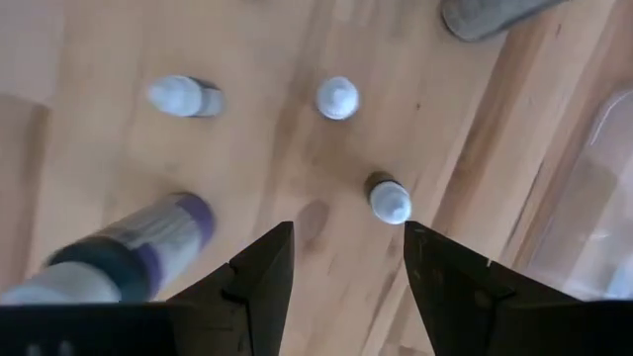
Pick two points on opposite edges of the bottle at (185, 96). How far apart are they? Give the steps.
Physical span: about 1.7 cm
Endpoints: (185, 76), (185, 116)
Span in the image = 116 - 76 = 40 px
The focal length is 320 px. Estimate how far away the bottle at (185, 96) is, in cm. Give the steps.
Depth = focal length * physical span / span in the image = 320 * 1.7 / 40 = 13.6 cm
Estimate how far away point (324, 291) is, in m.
0.190
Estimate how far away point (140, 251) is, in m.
0.122
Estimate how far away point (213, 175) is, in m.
0.177
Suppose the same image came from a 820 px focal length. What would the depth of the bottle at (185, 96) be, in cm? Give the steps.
Depth = focal length * physical span / span in the image = 820 * 1.7 / 40 = 34.9 cm
